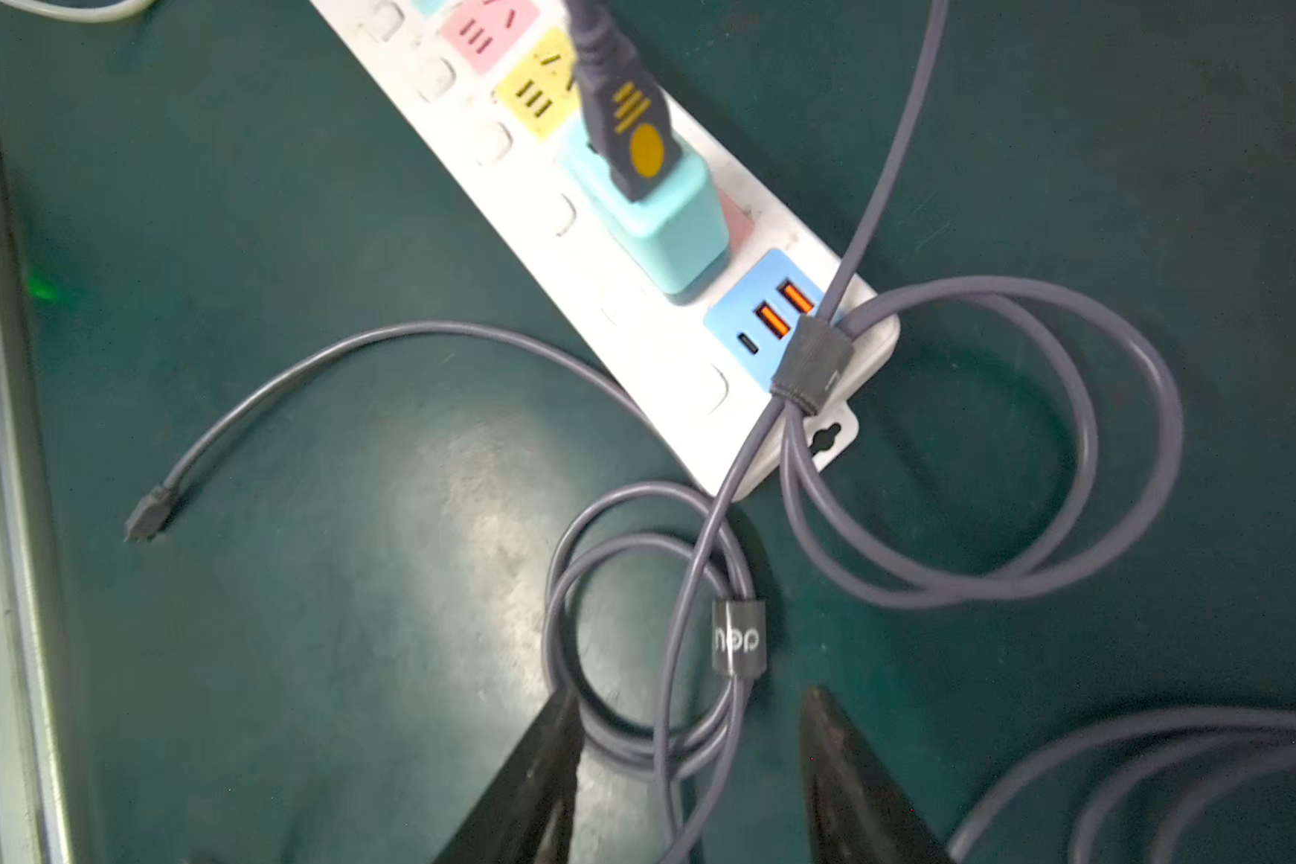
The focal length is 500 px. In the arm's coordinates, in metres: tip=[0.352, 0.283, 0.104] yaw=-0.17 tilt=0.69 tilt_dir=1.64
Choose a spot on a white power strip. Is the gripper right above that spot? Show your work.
White power strip: at (448, 57)
Going straight down, the gripper lands at: (726, 648)
Offset right in the picture ≈ -0.113 m
Offset up in the picture ≈ 0.217 m
Picture right, in the arm's axes = (cos(yaw), sin(yaw)) = (cos(-0.17), sin(-0.17)) = (0.986, -0.169)
Picture up, in the arm's axes = (-sin(yaw), cos(yaw)) = (0.169, 0.986)
Move = offset right * picture right + offset up * picture up = -0.113 * (0.986, -0.169) + 0.217 * (0.169, 0.986) = (-0.075, 0.233) m
Target = tip + move = (0.352, 0.283) + (-0.075, 0.233) = (0.277, 0.516) m
Distance to move = sqrt((-0.075)^2 + 0.233^2) = 0.245 m
Lined up (within 0.02 m)? 0.245 >= 0.02, so no
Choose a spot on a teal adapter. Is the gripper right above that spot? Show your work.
Teal adapter: at (672, 231)
Going straight down, the gripper lands at: (726, 648)
Offset right in the picture ≈ -0.007 m
Offset up in the picture ≈ 0.106 m
Picture right, in the arm's axes = (cos(yaw), sin(yaw)) = (cos(-0.17), sin(-0.17)) = (0.986, -0.169)
Picture up, in the arm's axes = (-sin(yaw), cos(yaw)) = (0.169, 0.986)
Move = offset right * picture right + offset up * picture up = -0.007 * (0.986, -0.169) + 0.106 * (0.169, 0.986) = (0.011, 0.106) m
Target = tip + move = (0.352, 0.283) + (0.011, 0.106) = (0.363, 0.389) m
Distance to move = sqrt(0.011^2 + 0.106^2) = 0.107 m
Lined up (within 0.02 m)? 0.107 >= 0.02, so no
